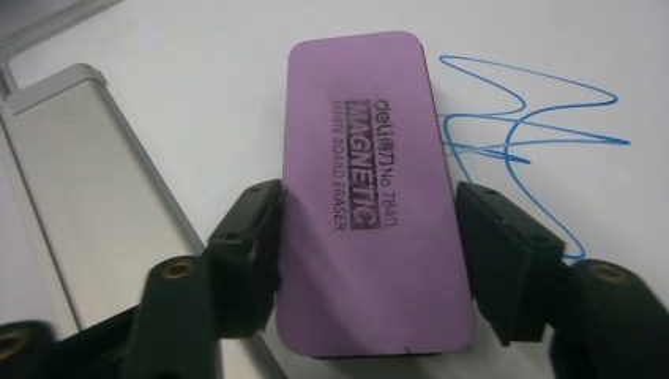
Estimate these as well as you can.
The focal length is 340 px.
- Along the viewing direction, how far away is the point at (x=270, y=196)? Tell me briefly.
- From the lens, the point at (x=270, y=196) is about 8.6 centimetres away.
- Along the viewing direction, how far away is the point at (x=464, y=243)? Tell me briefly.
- From the lens, the point at (x=464, y=243) is about 8.5 centimetres away.
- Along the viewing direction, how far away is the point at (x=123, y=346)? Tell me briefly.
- From the lens, the point at (x=123, y=346) is about 6.1 centimetres away.
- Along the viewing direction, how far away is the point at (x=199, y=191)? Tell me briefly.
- From the lens, the point at (x=199, y=191) is about 14.4 centimetres away.
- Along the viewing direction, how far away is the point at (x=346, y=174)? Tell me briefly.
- From the lens, the point at (x=346, y=174) is about 9.0 centimetres away.
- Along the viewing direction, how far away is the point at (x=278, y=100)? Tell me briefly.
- From the lens, the point at (x=278, y=100) is about 16.1 centimetres away.
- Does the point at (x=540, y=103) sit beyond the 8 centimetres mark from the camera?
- yep
